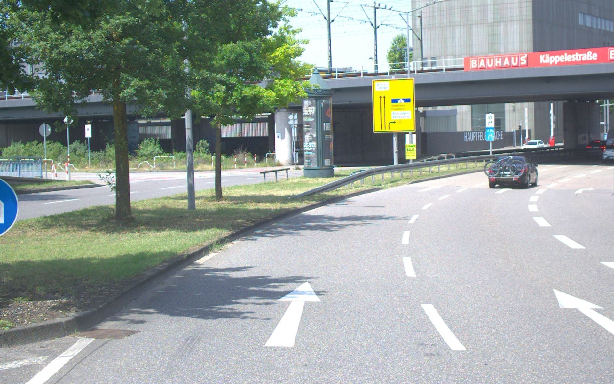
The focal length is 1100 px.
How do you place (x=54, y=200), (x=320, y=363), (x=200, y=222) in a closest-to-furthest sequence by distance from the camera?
1. (x=320, y=363)
2. (x=200, y=222)
3. (x=54, y=200)

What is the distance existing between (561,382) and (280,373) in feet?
6.87

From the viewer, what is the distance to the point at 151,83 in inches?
795

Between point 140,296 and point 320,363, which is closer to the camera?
point 320,363

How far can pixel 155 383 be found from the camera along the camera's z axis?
7857mm

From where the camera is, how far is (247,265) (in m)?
16.6

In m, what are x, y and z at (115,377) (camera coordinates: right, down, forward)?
(-1.39, 1.38, 8.04)

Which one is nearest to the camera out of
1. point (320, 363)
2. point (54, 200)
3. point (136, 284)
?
point (320, 363)

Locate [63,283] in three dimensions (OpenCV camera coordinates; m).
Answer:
(-2.88, 1.13, 13.08)

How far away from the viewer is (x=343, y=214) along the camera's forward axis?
30.2 metres

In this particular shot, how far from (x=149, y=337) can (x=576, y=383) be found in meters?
3.88

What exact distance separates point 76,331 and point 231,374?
81.9 inches

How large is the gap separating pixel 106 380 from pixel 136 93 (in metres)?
12.1

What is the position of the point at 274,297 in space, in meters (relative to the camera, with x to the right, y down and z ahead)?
(-0.36, 1.29, 13.03)

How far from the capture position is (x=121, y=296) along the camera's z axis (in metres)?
11.6

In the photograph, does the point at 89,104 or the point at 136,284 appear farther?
the point at 89,104

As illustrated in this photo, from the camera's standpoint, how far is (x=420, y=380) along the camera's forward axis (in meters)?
8.06

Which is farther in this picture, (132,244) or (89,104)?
(89,104)

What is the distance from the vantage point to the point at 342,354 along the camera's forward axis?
9.16 meters

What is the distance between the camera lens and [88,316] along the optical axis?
33.5ft

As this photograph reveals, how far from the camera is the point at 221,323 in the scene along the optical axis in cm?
1076

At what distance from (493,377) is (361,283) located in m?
6.32

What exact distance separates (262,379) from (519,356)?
237cm
